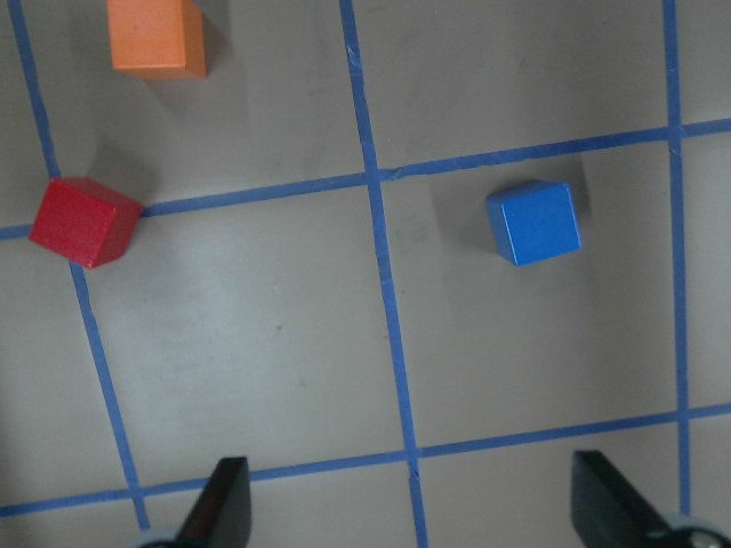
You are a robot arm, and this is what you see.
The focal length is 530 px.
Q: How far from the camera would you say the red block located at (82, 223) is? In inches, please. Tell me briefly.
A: 14.7 inches, roughly.
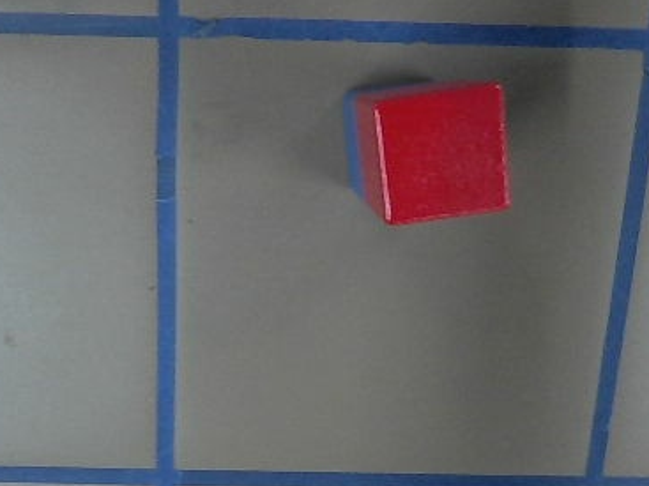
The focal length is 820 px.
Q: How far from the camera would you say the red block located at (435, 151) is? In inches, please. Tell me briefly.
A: 12.8 inches, roughly.
